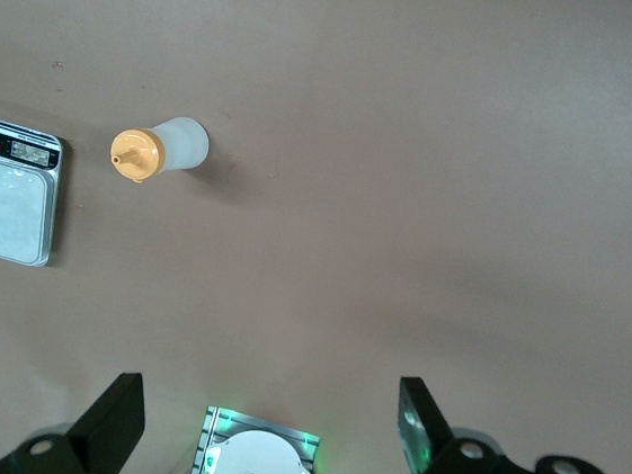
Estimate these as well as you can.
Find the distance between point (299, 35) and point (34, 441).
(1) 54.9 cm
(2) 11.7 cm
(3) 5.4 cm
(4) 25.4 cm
(1) 54.9 cm
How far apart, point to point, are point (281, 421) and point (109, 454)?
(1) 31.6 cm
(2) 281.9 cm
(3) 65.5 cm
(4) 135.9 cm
(3) 65.5 cm
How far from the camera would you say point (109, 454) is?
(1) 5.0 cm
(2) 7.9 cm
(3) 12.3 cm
(3) 12.3 cm
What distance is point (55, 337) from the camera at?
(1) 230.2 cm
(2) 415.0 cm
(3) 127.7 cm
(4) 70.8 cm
(4) 70.8 cm
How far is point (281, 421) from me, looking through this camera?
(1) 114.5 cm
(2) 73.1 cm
(2) 73.1 cm
